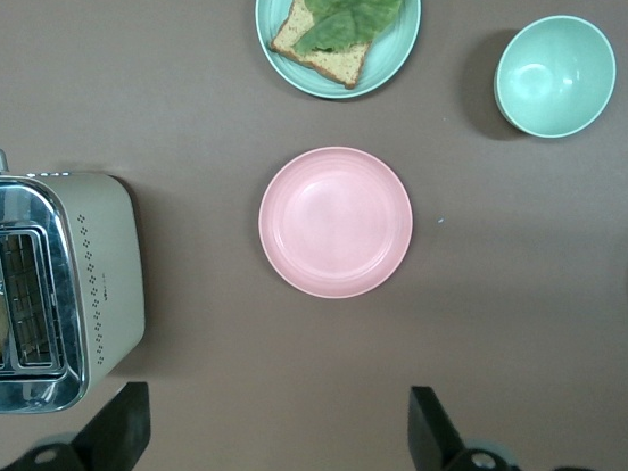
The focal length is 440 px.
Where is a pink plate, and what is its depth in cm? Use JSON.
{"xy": [335, 223], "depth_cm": 59.4}
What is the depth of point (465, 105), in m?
0.564
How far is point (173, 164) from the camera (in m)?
0.587
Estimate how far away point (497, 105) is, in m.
0.564
